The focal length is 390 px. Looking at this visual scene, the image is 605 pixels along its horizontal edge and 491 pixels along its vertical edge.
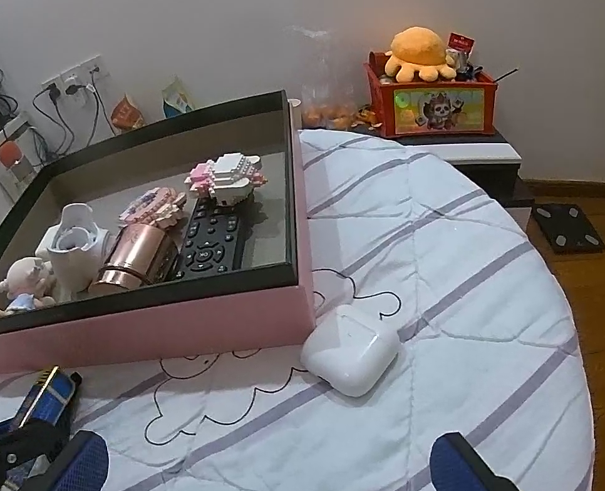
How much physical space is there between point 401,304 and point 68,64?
128.7 centimetres

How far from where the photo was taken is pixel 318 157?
1.137 feet

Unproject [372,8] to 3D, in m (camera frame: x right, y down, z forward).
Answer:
(0.210, -0.692, 0.948)

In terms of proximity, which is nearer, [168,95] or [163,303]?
[163,303]

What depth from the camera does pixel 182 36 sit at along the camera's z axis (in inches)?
38.98

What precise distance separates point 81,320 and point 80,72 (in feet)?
3.879

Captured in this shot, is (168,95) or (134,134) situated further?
(168,95)

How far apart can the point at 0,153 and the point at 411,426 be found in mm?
1218

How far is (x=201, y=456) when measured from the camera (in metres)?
0.164

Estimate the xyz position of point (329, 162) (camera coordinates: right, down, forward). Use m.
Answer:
(0.024, -0.073, 0.336)

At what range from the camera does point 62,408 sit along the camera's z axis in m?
0.184

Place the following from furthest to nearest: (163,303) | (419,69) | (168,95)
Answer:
(168,95), (419,69), (163,303)

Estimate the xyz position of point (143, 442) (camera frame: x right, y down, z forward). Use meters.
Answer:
(-0.085, 0.103, 0.174)

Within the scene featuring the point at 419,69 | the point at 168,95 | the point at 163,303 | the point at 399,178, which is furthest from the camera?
the point at 168,95

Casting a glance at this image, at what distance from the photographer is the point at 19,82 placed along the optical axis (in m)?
0.993

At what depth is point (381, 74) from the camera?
3.254ft

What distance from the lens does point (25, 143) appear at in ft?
3.505

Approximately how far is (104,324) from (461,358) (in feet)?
0.635

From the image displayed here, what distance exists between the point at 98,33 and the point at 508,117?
132.9 centimetres

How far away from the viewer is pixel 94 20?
91.4 cm

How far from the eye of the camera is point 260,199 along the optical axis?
0.309m

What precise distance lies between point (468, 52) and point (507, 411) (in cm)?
112.2

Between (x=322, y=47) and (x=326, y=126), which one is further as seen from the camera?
(x=326, y=126)
